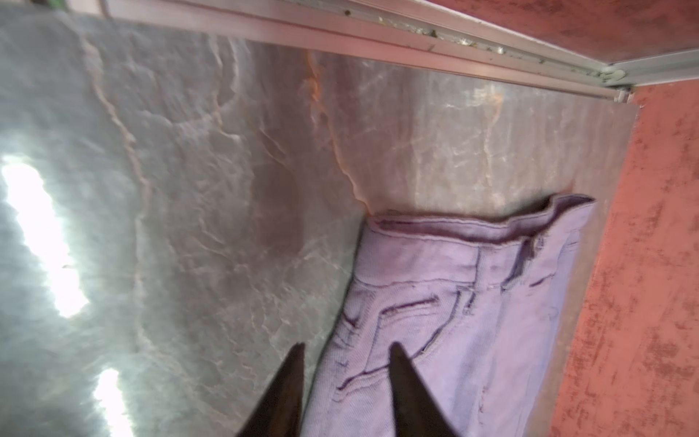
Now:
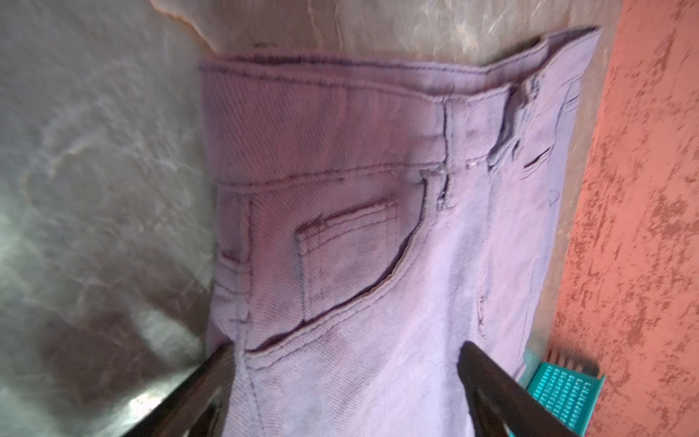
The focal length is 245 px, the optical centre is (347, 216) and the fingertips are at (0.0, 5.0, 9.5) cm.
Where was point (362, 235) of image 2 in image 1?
[413, 321]
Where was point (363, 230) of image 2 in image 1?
[414, 318]
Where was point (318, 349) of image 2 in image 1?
[368, 393]
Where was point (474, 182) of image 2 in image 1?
[491, 299]
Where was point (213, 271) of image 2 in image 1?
[333, 327]
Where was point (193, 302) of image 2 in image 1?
[317, 343]
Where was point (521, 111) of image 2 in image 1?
[529, 261]
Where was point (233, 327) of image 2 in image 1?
[335, 368]
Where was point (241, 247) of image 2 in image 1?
[359, 318]
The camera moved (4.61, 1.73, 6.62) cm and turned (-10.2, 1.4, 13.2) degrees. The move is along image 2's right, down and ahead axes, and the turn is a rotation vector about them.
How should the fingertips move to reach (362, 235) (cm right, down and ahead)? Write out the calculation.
Match in image 1: (413, 321)
Lens distortion: small
Corrected for the turn = (413, 321) rotated by (10.2, -1.4, -13.2) degrees = (420, 257)
Disparity in x = 420 - 362 = 58 px
Pixels from centre = 420 - 347 = 73 px
Depth = (focal length · move right - pixels from centre · move ahead) / disparity = (245 · 4.61 - 73 · 6.62) / 58 = (1129.45 - 483.26) / 58 = 646.19 / 58 = 11.1 cm
Right of the camera = (x - centre x) · depth / focal length = (362 - 347) · 11.1 / 245 = 0.7 cm
Down from the camera = (y - centre y) · depth / focal length = (235 - 216) · 11.1 / 245 = 0.9 cm
From the fingertips = (right, down, depth) - fingertips = (0.7, 0.9, 11.1) - (0.0, 5.0, 9.5) = (0.7, -4.1, 1.6) cm
If I closed now, would that point be between the fingertips? no
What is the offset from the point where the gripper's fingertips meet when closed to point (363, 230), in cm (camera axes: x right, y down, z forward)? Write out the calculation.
Match in image 1: (414, 318)
Lens distortion: small
Corrected for the turn = (414, 318) rotated by (10.2, -1.4, -13.2) degrees = (420, 254)
Disparity in x = 420 - 363 = 57 px
Pixels from centre = 420 - 347 = 73 px
Depth = (focal length · move right - pixels from centre · move ahead) / disparity = (245 · 4.61 - 73 · 6.62) / 57 = (1129.45 - 483.26) / 57 = 646.19 / 57 = 11.3 cm
Right of the camera = (x - centre x) · depth / focal length = (363 - 347) · 11.3 / 245 = 0.7 cm
Down from the camera = (y - centre y) · depth / focal length = (230 - 216) · 11.3 / 245 = 0.6 cm
From the fingertips = (right, down, depth) - fingertips = (0.7, 0.6, 11.3) - (0.0, 5.0, 9.5) = (0.7, -4.4, 1.8) cm
If I closed now, would that point be between the fingertips? no
